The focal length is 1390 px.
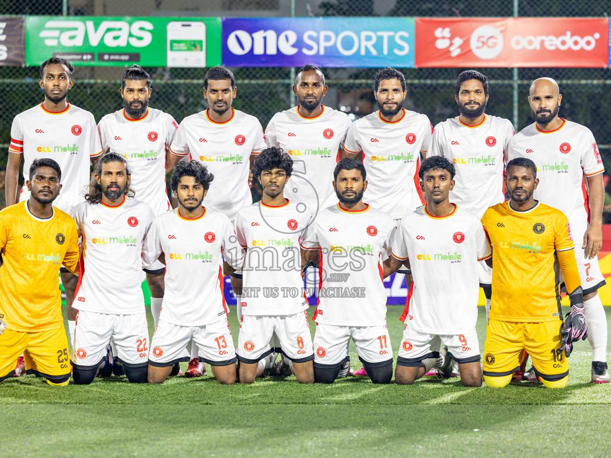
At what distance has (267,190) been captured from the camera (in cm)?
979

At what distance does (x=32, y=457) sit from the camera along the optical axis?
639cm

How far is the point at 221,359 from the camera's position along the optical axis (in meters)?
9.69

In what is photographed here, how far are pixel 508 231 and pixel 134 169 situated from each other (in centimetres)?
325

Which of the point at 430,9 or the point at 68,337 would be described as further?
the point at 430,9

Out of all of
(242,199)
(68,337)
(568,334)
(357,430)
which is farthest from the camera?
(68,337)

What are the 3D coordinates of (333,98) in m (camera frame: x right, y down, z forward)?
(0.58, -2.74, 29.11)

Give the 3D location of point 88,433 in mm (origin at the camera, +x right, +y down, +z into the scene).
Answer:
(-1116, 1055, 7141)

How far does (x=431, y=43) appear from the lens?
1968cm

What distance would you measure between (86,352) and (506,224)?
3.04 metres

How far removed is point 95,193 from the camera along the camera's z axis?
997 cm

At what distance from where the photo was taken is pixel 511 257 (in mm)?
9596

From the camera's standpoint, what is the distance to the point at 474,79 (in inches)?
418

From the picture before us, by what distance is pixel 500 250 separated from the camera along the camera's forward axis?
965cm

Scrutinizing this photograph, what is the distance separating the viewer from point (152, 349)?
31.8 feet

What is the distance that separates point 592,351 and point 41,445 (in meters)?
4.66

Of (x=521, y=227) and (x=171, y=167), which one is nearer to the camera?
(x=521, y=227)

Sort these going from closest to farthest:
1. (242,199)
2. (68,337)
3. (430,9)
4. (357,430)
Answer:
(357,430) → (242,199) → (68,337) → (430,9)

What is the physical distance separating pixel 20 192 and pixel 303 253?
2526 mm

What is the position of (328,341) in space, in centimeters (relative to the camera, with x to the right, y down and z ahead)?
(16, 78, 971)

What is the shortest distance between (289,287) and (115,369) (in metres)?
1.51

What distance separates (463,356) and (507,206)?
112 cm

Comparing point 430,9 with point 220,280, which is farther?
point 430,9
